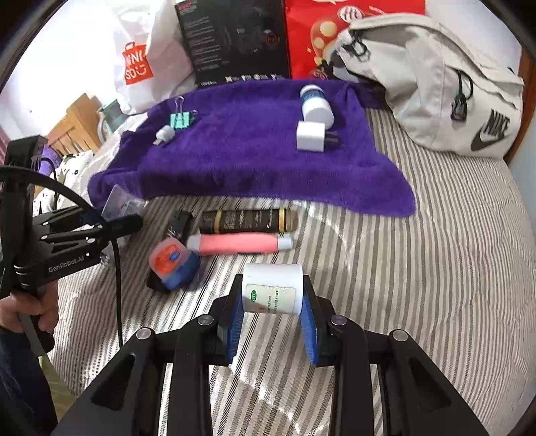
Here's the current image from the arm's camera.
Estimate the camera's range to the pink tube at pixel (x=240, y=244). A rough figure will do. From the viewpoint of this photo, the pink tube at pixel (x=240, y=244) is 16 centimeters away.
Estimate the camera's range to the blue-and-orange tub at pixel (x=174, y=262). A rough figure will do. From the viewpoint of this photo, the blue-and-orange tub at pixel (x=174, y=262) is 14 centimeters away.
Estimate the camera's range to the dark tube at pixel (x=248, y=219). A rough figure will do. From the viewpoint of this photo, the dark tube at pixel (x=248, y=219) is 17 centimeters away.
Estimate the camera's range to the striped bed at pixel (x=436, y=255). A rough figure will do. From the viewpoint of this photo, the striped bed at pixel (x=436, y=255) is 14 centimeters away.
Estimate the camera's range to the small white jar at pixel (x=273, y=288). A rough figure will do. From the viewpoint of this photo, the small white jar at pixel (x=273, y=288) is 10 centimeters away.
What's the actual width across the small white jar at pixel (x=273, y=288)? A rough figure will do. The real-world width of the small white jar at pixel (x=273, y=288) is close to 3 centimeters.
